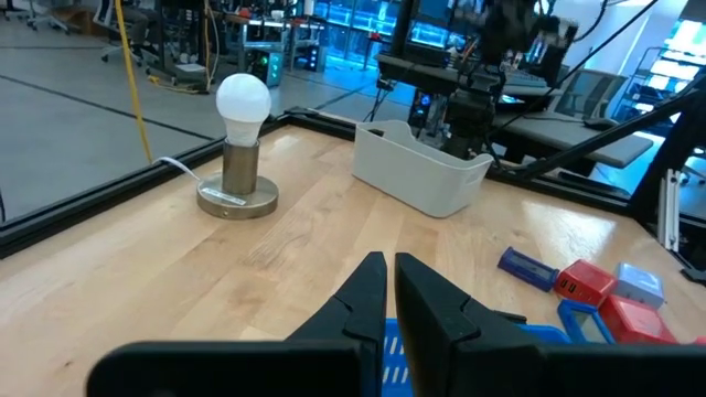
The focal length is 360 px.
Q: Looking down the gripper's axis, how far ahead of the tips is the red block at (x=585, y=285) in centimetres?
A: The axial distance from the jaws to the red block at (x=585, y=285) is 23.1 centimetres.
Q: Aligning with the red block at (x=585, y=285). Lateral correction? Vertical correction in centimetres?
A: Lining the jaws up with the red block at (x=585, y=285) requires a translation of 23.5 centimetres right and 15.7 centimetres down.
